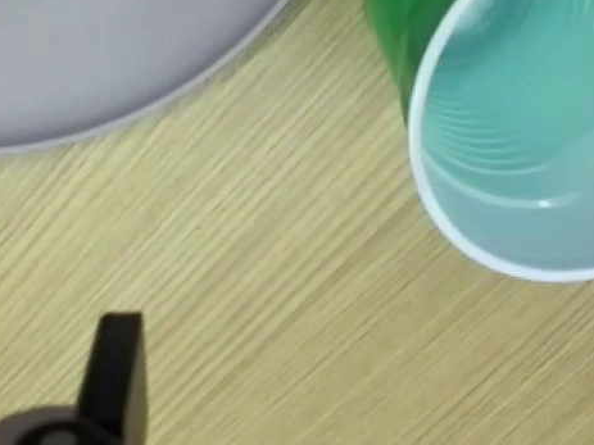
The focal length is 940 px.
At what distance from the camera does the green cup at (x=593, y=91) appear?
284 mm
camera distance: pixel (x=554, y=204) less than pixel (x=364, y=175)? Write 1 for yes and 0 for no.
1
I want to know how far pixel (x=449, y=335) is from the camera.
390 mm
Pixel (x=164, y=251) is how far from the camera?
355 mm
